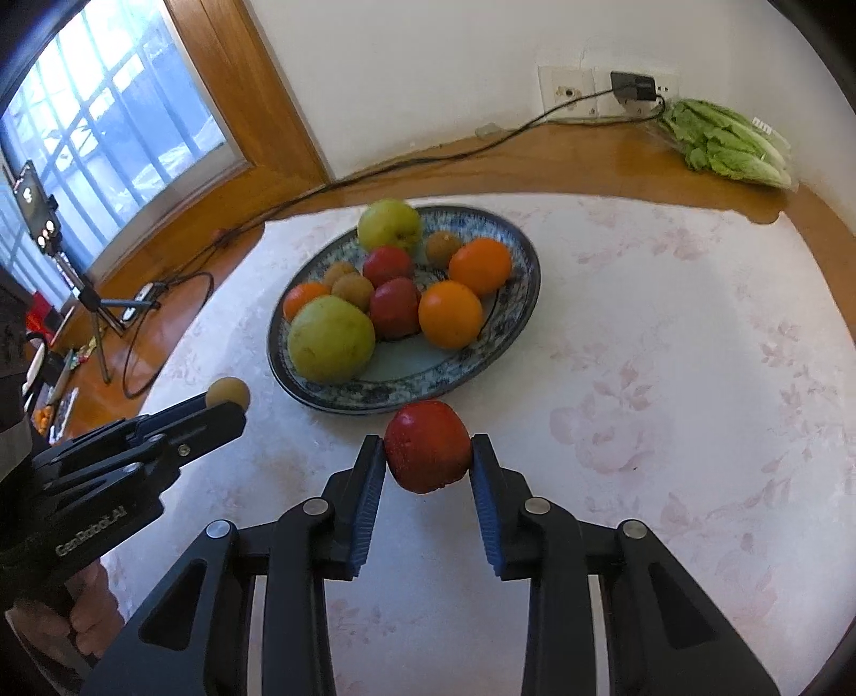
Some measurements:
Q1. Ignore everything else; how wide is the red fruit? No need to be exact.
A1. 3 cm

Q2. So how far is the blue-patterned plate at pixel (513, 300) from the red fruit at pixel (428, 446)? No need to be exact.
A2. 10 cm

